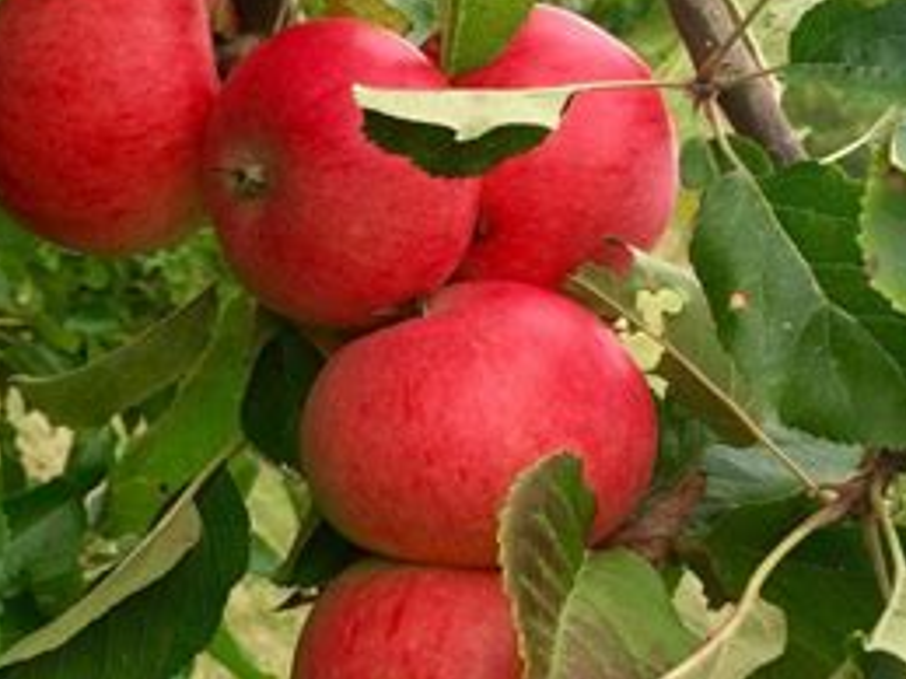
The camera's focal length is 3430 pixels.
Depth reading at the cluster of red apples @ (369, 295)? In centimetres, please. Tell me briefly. From the lens, the cluster of red apples @ (369, 295) is about 67.9 cm away.
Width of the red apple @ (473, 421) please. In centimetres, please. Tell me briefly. A grasp on the red apple @ (473, 421) requires a jaw opening of about 6.7 cm.
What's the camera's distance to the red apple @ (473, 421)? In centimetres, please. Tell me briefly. Seen from the camera, the red apple @ (473, 421) lies at a depth of 64.6 cm.
